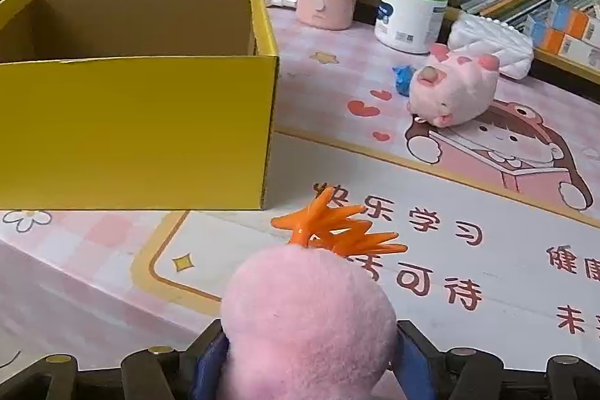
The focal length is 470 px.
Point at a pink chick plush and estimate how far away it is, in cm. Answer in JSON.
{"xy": [307, 321], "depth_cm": 11.0}
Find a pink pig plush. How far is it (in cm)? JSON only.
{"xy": [453, 89], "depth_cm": 42.1}
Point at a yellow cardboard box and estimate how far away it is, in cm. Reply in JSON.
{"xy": [83, 95], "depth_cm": 24.5}
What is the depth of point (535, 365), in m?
0.26
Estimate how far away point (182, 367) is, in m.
0.10
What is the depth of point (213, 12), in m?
0.42
